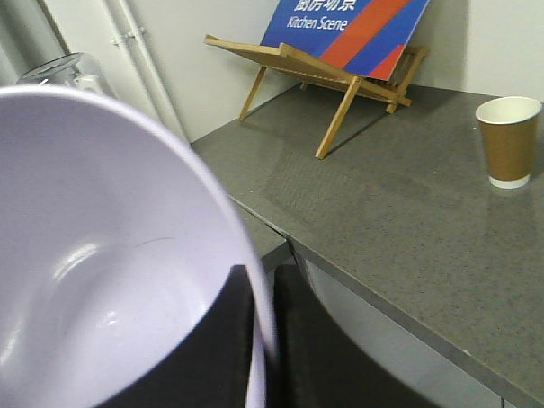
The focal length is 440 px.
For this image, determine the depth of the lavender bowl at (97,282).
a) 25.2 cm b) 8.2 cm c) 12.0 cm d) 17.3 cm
d
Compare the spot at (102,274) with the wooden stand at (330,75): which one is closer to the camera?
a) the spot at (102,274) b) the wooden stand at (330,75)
a
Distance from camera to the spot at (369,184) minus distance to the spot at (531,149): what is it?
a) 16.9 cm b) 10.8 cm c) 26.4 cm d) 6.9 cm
a
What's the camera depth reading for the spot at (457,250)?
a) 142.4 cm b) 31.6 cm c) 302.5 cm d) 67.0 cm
d
